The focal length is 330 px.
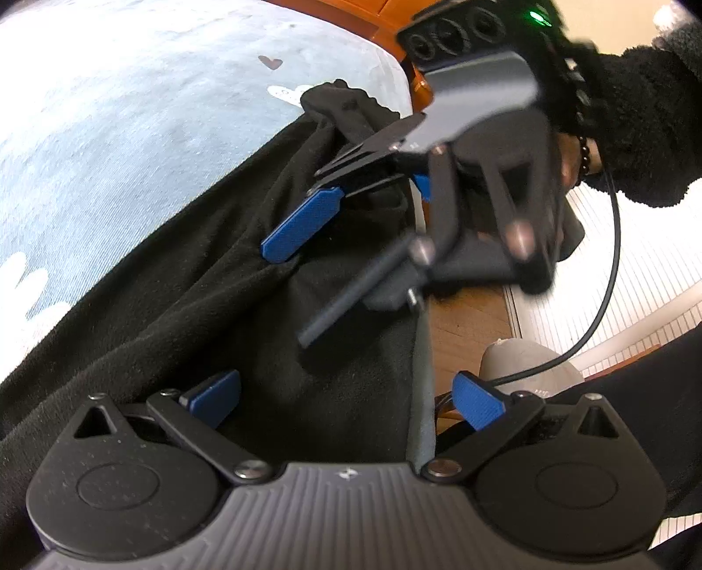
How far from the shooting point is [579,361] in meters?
1.063

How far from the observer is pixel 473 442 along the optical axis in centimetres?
6.9

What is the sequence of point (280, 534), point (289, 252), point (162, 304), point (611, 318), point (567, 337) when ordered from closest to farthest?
1. point (280, 534)
2. point (162, 304)
3. point (289, 252)
4. point (611, 318)
5. point (567, 337)

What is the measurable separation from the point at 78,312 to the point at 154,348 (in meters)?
0.055

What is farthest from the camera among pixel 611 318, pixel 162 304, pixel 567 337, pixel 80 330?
pixel 567 337

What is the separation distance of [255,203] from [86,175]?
14.0 cm

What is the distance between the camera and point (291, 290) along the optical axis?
0.203 m

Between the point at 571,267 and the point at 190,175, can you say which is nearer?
the point at 190,175

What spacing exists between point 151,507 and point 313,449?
0.128m

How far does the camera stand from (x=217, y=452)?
0.066 meters

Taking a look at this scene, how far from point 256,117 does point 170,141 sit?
0.339ft

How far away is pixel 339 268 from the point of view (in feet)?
0.739

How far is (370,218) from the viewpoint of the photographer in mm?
262

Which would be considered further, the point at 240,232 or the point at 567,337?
the point at 567,337

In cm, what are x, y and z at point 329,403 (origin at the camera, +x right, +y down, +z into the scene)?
(-1.4, 6.2, 18.0)

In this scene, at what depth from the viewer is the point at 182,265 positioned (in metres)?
0.176

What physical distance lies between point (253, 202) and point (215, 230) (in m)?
0.044

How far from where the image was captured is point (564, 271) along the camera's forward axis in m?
1.251

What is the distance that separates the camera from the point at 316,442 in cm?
16.4

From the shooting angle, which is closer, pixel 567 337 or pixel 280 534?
pixel 280 534

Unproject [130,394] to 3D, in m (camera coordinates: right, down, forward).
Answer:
(-0.099, 0.044, 0.116)

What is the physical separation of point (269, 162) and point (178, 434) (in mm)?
232

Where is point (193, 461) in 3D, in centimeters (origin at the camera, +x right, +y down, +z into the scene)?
(-3.5, 3.6, 5.8)
